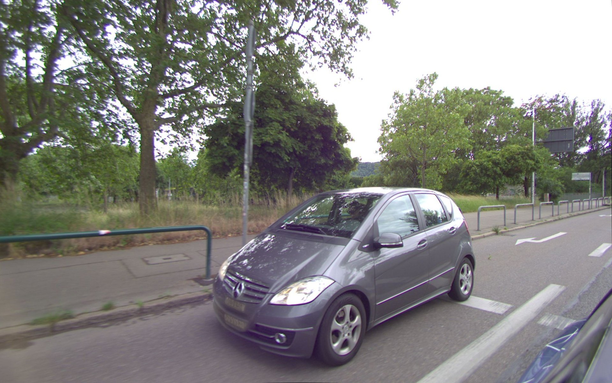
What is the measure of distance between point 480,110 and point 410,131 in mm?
13338

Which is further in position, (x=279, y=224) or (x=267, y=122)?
(x=267, y=122)

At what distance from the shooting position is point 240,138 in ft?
33.1

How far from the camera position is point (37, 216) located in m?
7.19

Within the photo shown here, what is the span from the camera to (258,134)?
988 cm

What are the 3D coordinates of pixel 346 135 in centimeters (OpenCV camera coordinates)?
(159, -178, 1123)

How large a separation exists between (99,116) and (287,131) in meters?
12.4

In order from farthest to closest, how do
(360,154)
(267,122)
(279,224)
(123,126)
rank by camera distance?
(123,126) → (360,154) → (267,122) → (279,224)

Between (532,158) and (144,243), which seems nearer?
(144,243)

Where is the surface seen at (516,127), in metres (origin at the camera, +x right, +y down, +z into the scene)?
(23.74, -6.38, 34.93)

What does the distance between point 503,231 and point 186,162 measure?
1358 cm

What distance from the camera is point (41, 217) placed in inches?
282

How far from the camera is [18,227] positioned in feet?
22.5

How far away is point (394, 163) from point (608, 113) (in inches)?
2175

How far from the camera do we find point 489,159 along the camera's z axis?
26.6 m

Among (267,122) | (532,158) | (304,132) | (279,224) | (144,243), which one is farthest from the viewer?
(532,158)

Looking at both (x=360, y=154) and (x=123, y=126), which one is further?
(x=123, y=126)

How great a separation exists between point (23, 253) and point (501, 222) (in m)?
16.5

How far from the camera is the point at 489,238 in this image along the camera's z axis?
1029 cm

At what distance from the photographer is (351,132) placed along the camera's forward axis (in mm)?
11879

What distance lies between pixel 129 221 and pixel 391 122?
1739 centimetres

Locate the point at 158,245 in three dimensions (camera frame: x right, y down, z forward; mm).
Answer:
(-3345, 1285, 7366)

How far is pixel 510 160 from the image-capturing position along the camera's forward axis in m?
25.8
